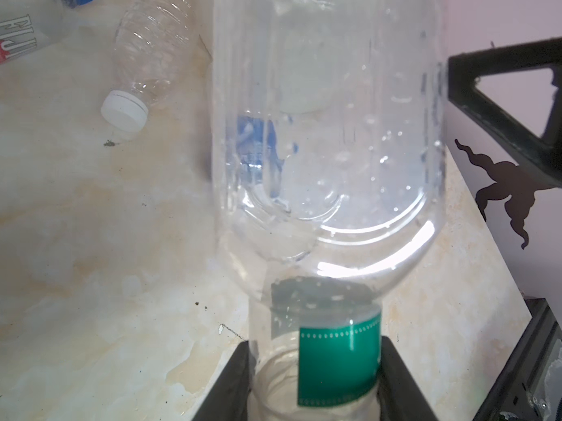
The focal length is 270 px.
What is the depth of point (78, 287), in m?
0.196
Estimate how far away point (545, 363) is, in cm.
47.1
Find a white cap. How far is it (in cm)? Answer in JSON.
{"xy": [123, 110], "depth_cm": 22.7}
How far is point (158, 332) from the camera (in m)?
0.212
